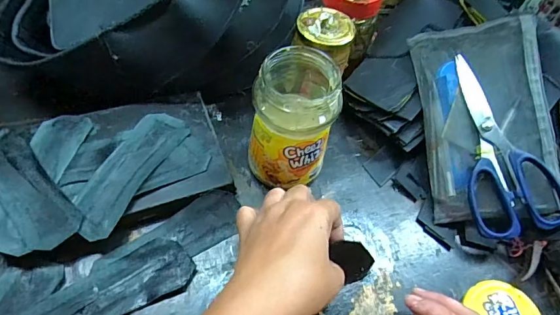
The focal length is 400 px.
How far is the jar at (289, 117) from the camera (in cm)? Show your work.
Edges: (301, 45), (291, 187)
Real size ≈ 13.5 cm
Size in pixels = sqrt((301 - 291)^2 + (187 - 45)^2) = 142 px
Distance = focal length * real size / size in pixels = 400 * 13.5 / 142 = 38.0 cm
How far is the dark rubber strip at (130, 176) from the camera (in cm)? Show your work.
Edges: (171, 116), (78, 233)
Real size ≈ 14.4 cm
Size in pixels = sqrt((171 - 78)^2 + (233 - 116)^2) = 149 px
Distance = focal length * real size / size in pixels = 400 * 14.4 / 149 = 38.7 cm
